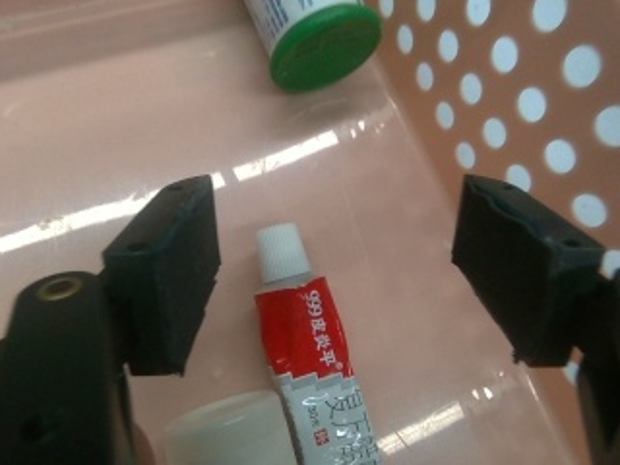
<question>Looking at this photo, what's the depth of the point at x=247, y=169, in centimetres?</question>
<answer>The z-distance from the camera to the point at x=247, y=169 is 14.3 cm.</answer>
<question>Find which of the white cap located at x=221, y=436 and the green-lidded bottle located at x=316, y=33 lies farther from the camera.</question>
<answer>Looking at the white cap located at x=221, y=436 and the green-lidded bottle located at x=316, y=33, the one further back is the green-lidded bottle.</answer>
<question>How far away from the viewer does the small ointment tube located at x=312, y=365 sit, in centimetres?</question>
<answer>Along the camera's viewing axis, the small ointment tube located at x=312, y=365 is 11.5 cm out.</answer>
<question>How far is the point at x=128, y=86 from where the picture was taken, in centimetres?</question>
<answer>The depth at the point at x=128, y=86 is 14.2 cm.</answer>
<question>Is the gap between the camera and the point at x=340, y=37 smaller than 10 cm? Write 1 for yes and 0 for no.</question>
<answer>0</answer>
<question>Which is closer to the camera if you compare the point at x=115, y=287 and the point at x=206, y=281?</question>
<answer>Of the point at x=115, y=287 and the point at x=206, y=281, the shallower in depth is the point at x=115, y=287.</answer>
